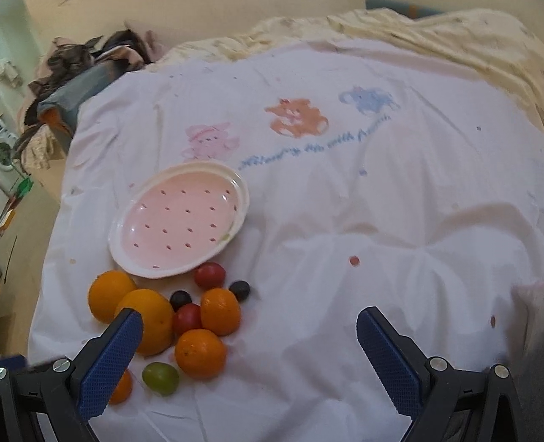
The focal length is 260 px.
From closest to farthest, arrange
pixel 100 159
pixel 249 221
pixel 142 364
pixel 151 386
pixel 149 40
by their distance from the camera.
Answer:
pixel 151 386, pixel 142 364, pixel 249 221, pixel 100 159, pixel 149 40

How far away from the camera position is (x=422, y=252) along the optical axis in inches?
9.73

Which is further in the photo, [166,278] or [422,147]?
[422,147]

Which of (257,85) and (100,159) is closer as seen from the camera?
(100,159)

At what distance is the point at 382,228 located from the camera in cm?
27.4

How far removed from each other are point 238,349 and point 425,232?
9.20 inches

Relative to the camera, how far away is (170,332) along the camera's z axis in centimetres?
21.7

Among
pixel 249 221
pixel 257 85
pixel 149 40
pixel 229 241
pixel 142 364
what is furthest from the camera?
pixel 149 40

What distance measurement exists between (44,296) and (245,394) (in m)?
0.312

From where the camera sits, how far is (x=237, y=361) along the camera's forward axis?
195mm

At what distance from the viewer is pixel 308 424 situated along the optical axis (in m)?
0.157

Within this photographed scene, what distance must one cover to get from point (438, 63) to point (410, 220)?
2.047ft

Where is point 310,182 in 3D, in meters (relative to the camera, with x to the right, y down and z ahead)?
(0.051, -0.051, 0.341)

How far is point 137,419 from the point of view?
15.8cm

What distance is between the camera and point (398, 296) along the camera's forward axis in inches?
8.28

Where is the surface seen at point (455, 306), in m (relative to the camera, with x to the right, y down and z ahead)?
(0.170, 0.074, 0.184)

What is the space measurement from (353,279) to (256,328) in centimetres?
10.0

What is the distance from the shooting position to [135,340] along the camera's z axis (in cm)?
9.5

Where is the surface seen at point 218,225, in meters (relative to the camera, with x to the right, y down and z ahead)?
(-0.068, 0.005, 0.330)

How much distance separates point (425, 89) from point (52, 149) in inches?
44.82

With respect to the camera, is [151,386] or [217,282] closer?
[151,386]

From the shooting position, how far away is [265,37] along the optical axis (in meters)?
0.946

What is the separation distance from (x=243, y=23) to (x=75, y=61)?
1.152m
